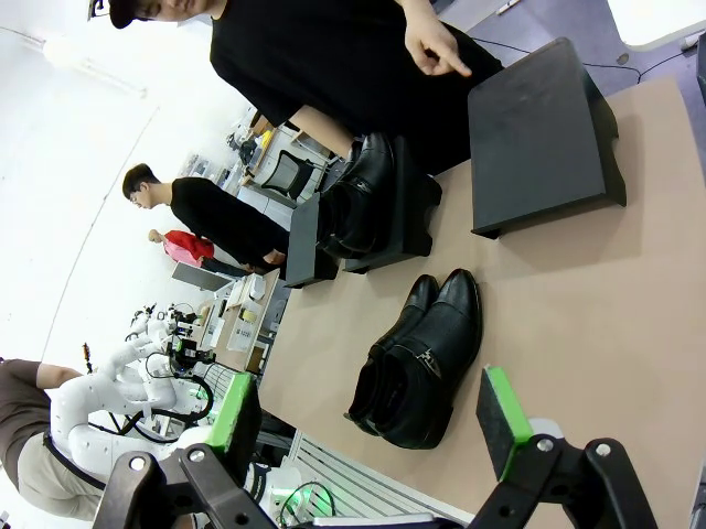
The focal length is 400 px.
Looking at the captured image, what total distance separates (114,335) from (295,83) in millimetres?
4790

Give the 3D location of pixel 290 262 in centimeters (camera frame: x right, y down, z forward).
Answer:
(-18.9, -3.0, 118.0)

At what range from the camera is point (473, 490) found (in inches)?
16.93

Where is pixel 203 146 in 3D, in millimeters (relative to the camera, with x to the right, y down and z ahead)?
(-2252, -1897, 5507)

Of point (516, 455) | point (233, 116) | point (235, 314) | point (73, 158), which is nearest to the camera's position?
point (516, 455)

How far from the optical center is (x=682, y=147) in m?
0.343

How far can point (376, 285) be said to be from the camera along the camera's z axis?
2.797 ft

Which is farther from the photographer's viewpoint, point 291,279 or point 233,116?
point 233,116

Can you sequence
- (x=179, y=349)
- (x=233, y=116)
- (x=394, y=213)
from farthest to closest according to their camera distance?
(x=233, y=116), (x=179, y=349), (x=394, y=213)

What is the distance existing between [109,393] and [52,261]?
433.7 centimetres

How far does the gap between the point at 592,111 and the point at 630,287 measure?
21.3cm

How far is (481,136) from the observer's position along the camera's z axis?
0.550 metres

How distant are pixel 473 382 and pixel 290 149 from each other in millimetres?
4387

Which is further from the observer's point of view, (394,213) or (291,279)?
(291,279)

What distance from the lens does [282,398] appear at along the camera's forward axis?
40.88 inches

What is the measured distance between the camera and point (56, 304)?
3966 millimetres

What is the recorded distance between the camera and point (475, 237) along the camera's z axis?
2.083 feet

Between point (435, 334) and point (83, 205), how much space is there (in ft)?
17.474

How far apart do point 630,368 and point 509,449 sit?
333mm

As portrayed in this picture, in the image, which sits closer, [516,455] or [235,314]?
[516,455]

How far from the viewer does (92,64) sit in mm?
4071

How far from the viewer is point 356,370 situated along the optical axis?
78.5 centimetres

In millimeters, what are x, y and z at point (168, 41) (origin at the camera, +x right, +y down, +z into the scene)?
(-2279, -2839, 3967)
